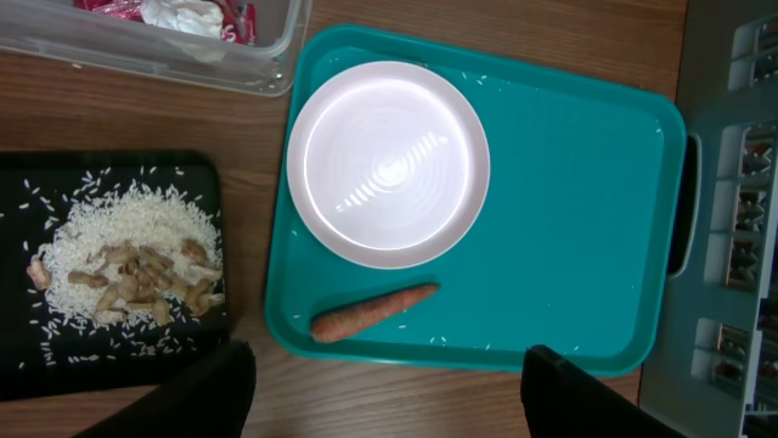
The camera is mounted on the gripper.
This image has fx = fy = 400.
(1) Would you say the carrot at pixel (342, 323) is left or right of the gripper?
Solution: I'm going with left.
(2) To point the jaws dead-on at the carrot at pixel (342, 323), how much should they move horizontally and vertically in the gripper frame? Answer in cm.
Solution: In the end effector's frame, pointing the fingers straight at the carrot at pixel (342, 323) calls for a shift of 4.3 centimetres to the left and 16.9 centimetres down.
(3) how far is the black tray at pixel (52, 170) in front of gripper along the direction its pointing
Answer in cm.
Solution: Around 23.5 centimetres forward.
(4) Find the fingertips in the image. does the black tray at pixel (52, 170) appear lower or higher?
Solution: The black tray at pixel (52, 170) is higher in the image.
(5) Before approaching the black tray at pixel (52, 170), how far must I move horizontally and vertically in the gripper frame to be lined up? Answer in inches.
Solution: Aligning the claw with the black tray at pixel (52, 170) in the gripper frame takes 10.9 inches to the left and 1.3 inches down.
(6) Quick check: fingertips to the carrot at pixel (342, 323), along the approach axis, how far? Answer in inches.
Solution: Close to 8.2 inches.
